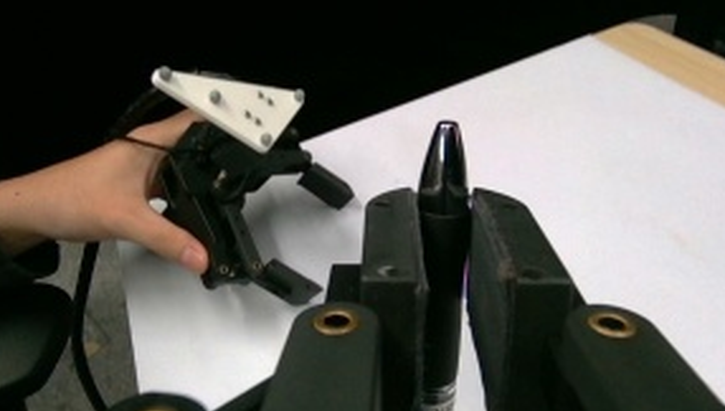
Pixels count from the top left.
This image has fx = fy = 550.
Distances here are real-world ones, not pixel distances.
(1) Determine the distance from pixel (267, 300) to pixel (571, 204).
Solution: 22.9 cm
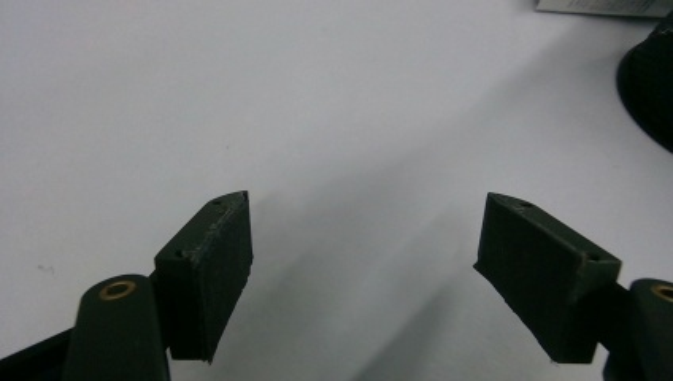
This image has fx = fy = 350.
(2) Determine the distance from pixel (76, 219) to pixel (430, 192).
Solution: 13.8 cm
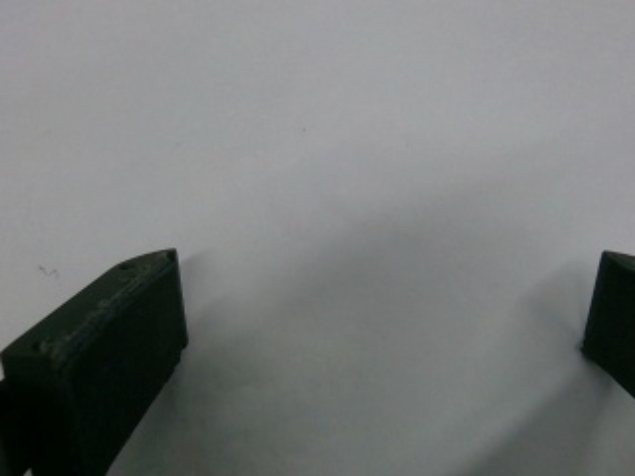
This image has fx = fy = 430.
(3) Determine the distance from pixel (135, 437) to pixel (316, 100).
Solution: 10.2 cm
